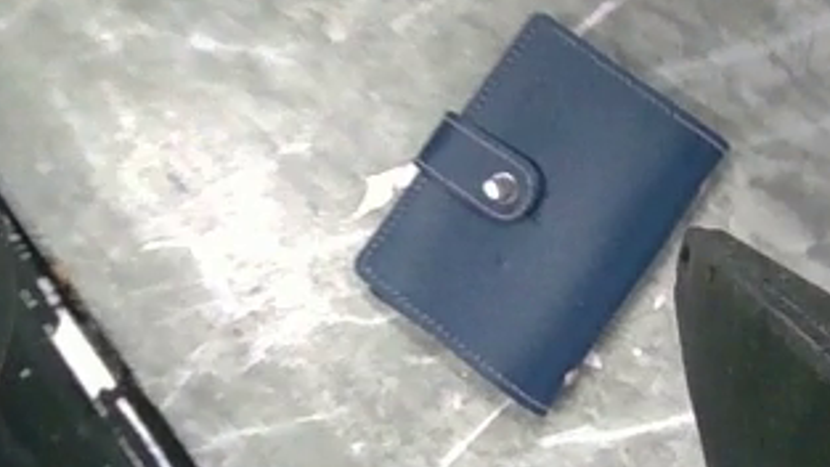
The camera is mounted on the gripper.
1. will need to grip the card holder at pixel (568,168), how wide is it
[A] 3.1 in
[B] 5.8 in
A
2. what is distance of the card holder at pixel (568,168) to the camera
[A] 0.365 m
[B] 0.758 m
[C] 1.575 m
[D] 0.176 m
A
